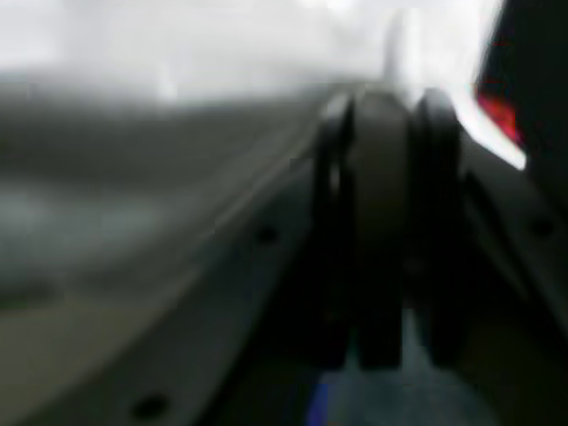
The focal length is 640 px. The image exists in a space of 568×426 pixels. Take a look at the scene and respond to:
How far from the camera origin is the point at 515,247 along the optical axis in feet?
0.23

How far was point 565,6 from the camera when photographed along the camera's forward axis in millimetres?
234

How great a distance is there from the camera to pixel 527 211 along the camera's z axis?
7.7cm

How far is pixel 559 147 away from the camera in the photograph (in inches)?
10.46

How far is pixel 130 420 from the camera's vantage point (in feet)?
0.20
